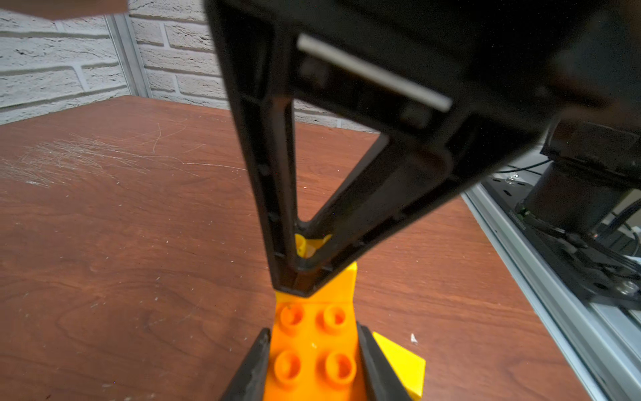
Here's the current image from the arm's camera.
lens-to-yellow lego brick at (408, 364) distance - 11 centimeters
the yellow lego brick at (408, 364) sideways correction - right: 5 centimeters
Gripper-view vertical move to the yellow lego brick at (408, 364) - down
